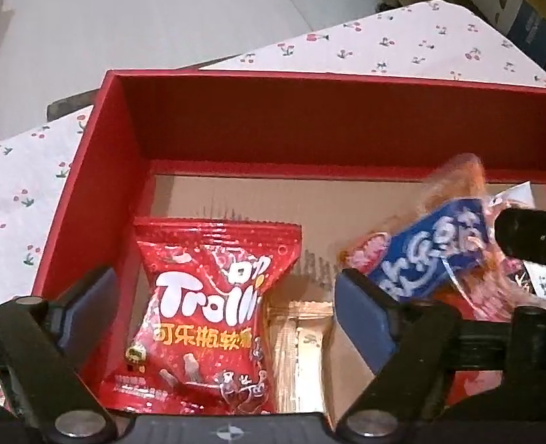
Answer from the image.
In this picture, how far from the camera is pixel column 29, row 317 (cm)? 9.1
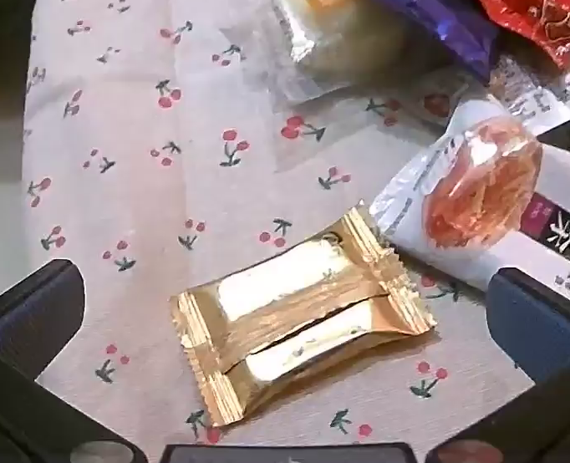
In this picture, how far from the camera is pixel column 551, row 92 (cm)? 22.4
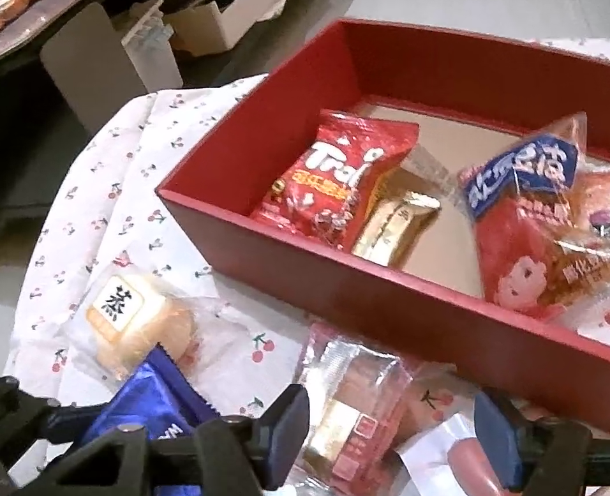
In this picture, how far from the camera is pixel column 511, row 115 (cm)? 29.0
